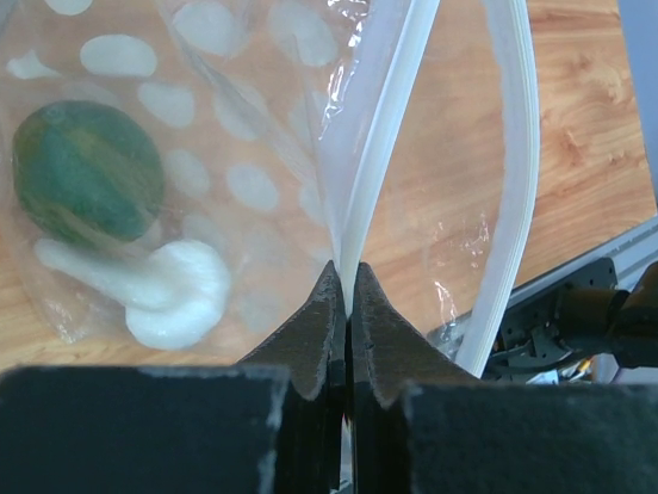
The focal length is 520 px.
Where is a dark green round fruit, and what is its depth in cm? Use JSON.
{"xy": [89, 180], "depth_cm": 26.8}
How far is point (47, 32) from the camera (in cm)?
27.1
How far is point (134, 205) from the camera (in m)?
0.279
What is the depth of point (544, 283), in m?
0.520
